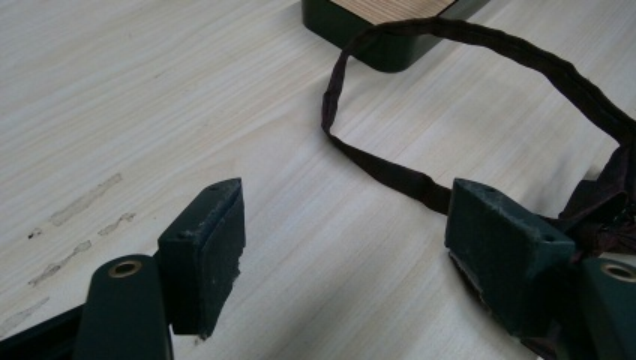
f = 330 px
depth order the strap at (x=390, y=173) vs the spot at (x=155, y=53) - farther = spot at (x=155, y=53)
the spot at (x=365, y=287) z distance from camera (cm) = 15.2
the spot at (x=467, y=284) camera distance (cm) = 15.3
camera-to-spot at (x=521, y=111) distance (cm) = 20.7
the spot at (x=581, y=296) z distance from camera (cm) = 6.1
